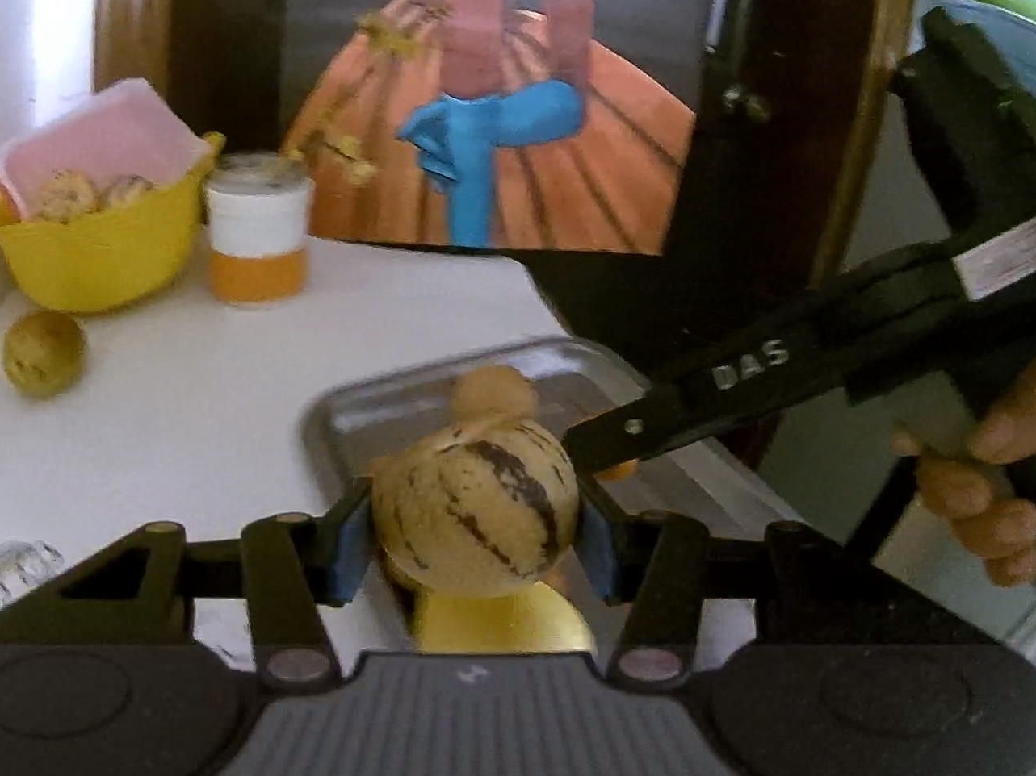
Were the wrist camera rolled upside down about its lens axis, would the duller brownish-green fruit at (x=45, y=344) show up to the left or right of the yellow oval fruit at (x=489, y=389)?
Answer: Right.
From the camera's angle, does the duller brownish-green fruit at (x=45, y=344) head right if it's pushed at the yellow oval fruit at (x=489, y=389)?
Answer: Yes.
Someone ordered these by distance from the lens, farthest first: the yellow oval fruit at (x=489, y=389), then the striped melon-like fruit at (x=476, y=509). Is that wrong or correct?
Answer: Correct.
